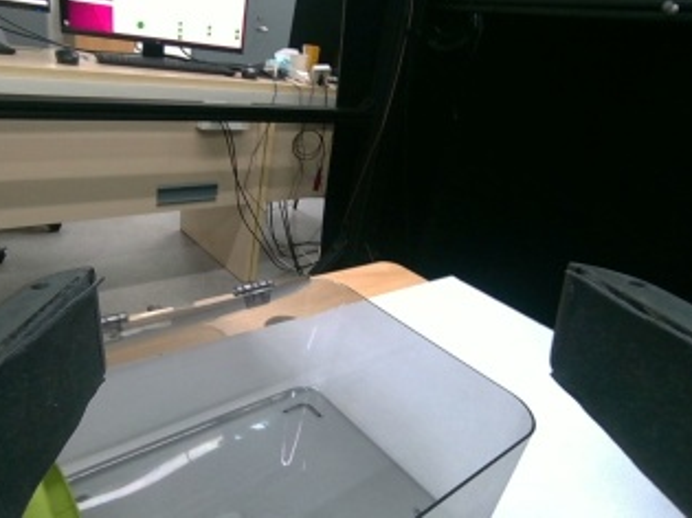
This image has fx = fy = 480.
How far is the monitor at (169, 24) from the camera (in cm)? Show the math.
Real size ≈ 59.5 cm
Edges: (62, 24), (244, 24)
Apparent size = 244 − 62 = 182 px
Distance from the camera = focal length × real size / apparent size = 480 × 59.5 / 182 = 156.9 cm
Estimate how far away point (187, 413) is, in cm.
33.1
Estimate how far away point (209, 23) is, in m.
1.628
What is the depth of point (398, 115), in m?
1.378
